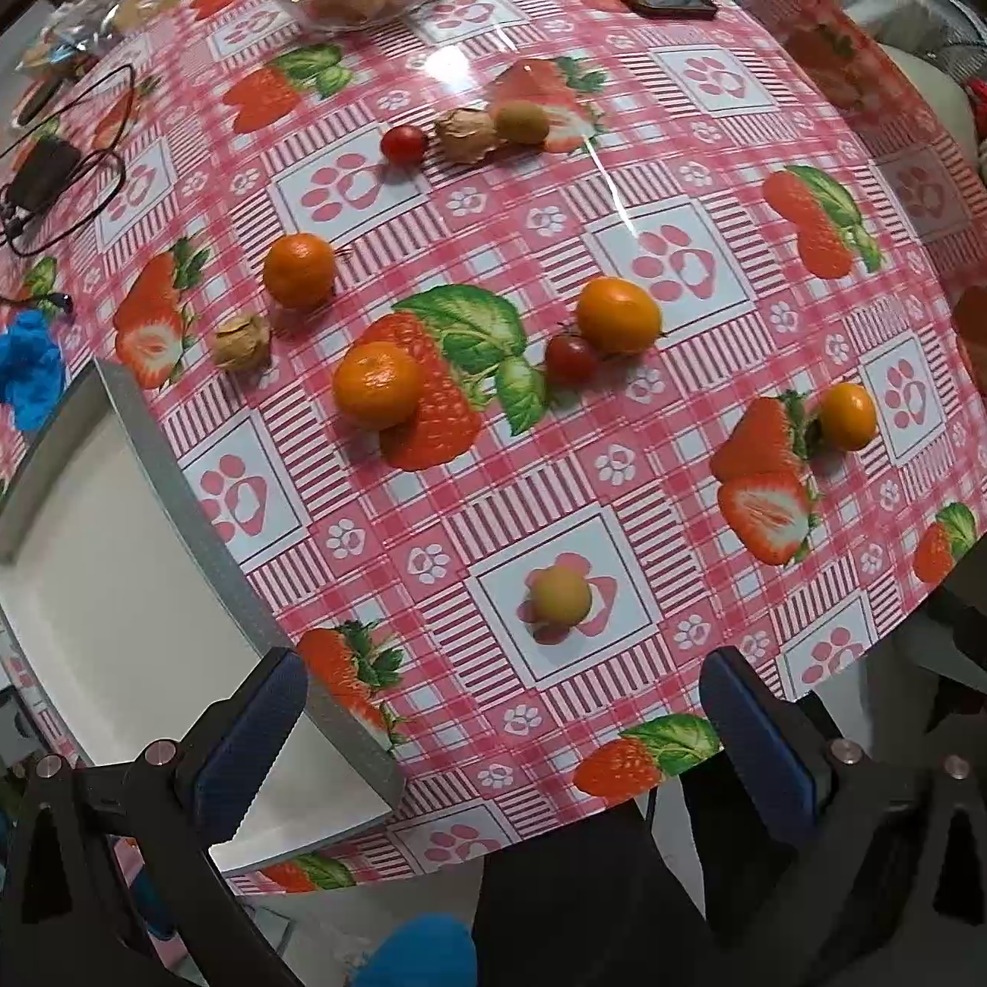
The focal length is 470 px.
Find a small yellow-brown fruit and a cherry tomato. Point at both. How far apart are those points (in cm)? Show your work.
Small yellow-brown fruit: at (560, 594), depth ≈ 19.5 cm
Cherry tomato: at (569, 359), depth ≈ 18.3 cm
Difference across the image ≈ 9.7 cm
Depth difference = 19.5 − 18.3 = 1.2 cm
Straight-line distance = √(difference across the image² + depth difference²) = √(9.7² + 1.2²) = 9.8 cm
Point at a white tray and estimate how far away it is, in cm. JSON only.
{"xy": [118, 608], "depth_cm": 21.0}
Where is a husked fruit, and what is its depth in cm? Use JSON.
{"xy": [465, 134], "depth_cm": 16.7}
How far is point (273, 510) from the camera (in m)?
0.208
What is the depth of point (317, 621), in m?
0.215
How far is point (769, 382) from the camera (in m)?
0.203
